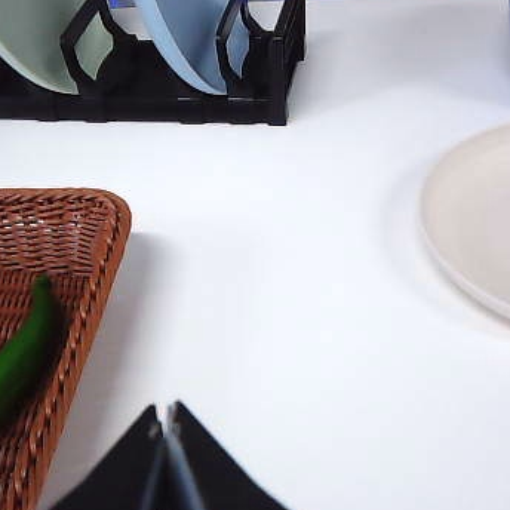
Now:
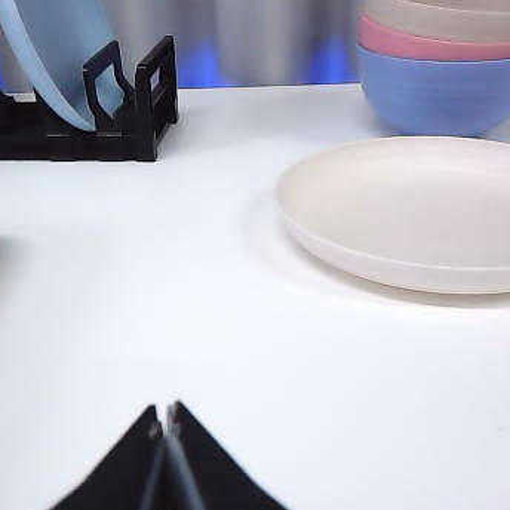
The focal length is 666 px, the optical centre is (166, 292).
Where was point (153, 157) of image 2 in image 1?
[284, 121]
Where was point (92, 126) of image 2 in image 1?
[223, 92]
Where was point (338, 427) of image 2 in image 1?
[475, 490]
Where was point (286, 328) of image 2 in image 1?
[427, 369]
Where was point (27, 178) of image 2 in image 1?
[161, 148]
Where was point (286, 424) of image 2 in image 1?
[430, 484]
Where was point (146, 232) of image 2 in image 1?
[285, 231]
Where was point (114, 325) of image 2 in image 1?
[269, 356]
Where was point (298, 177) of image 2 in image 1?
[440, 173]
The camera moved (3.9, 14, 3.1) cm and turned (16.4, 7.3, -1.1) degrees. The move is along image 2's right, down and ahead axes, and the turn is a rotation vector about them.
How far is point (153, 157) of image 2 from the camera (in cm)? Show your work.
In image 1: (284, 121)
Lens distortion: small
Corrected for the turn = (284, 121) rotated by (-16.4, -7.3, 1.1) degrees = (196, 318)
Parallax in y = 318 - 157 = 161 px
Pixels from centre = 318 - 292 = 26 px
Depth = (focal length * move down - pixels from centre * move ahead) / parallax = (666 * 14 - 26 * 3.1) / 161 = (9324 - 80.6) / 161 = 9243.4 / 161 = 57.4 cm
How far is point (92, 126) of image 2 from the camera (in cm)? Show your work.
In image 1: (223, 92)
Lens distortion: small
Corrected for the turn = (223, 92) rotated by (-16.4, -7.3, 1.1) degrees = (139, 289)
Parallax in y = 289 - 126 = 163 px
Pixels from centre = 289 - 292 = -3 px
Depth = (focal length * move down - pixels from centre * move ahead) / parallax = (666 * 14 - (-3) * 3.1) / 163 = (9324 - (-9.3)) / 163 = 9333.3 / 163 = 57.3 cm
